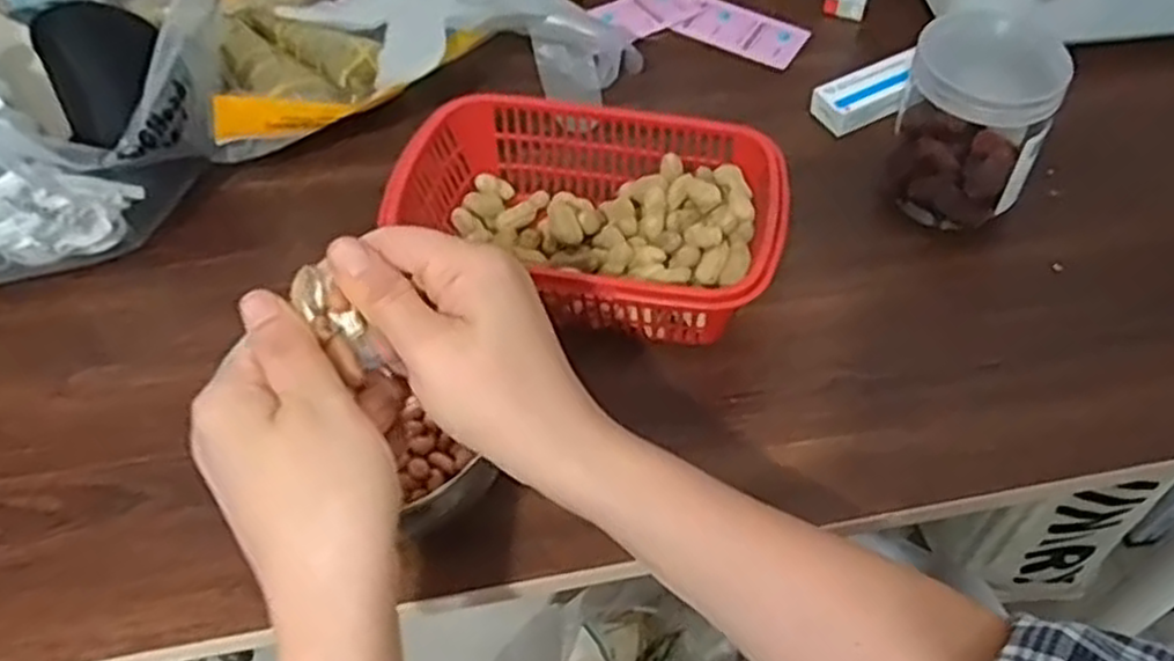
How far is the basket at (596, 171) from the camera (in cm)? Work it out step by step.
Edges: (385, 186), (784, 246)
Actual size ≈ 22.4 cm
Size in pixels = √((784 - 385)² + (246 - 186)²) = 403 px
Focal length ≈ 860 px
Depth = focal length × actual size / size in pixels = 860 × 22.4 / 403 = 47.8 cm
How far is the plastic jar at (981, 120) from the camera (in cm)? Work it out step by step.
Edges: (1010, 16), (939, 229)
Actual size ≈ 13.3 cm
Size in pixels = √((1010 - 939)² + (229 - 16)²) = 225 px
Depth = focal length × actual size / size in pixels = 860 × 13.3 / 225 = 50.8 cm
